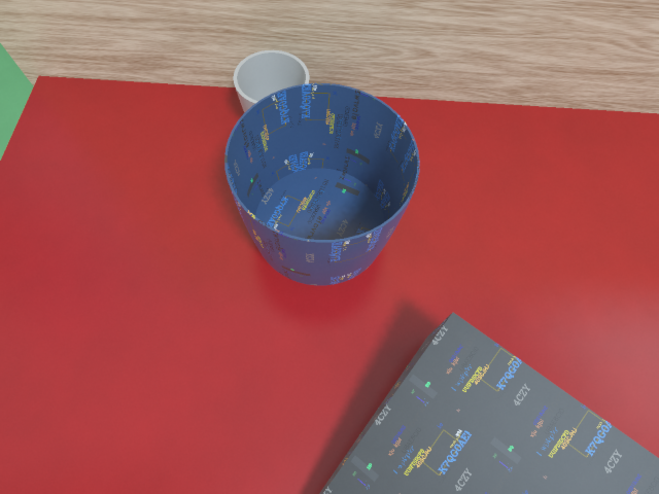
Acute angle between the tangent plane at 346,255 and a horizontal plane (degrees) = 87°
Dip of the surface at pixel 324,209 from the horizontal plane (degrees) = 0°
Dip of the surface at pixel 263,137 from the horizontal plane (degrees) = 86°
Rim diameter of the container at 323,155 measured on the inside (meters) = 0.110 m
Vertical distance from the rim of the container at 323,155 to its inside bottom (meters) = 0.081 m
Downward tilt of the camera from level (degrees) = 65°
